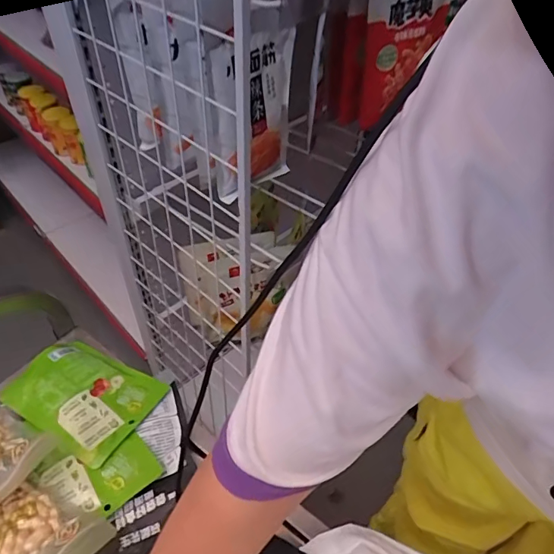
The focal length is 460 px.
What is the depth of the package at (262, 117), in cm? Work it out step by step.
Edge pixels: (223, 42), (231, 203)
Physical span ≈ 19.0 cm
Apparent span = sqrt((231 - 223)^2 + (203 - 42)^2) = 161 px
Distance = focal length * physical span / apparent span = 460 * 19.0 / 161 = 54.3 cm
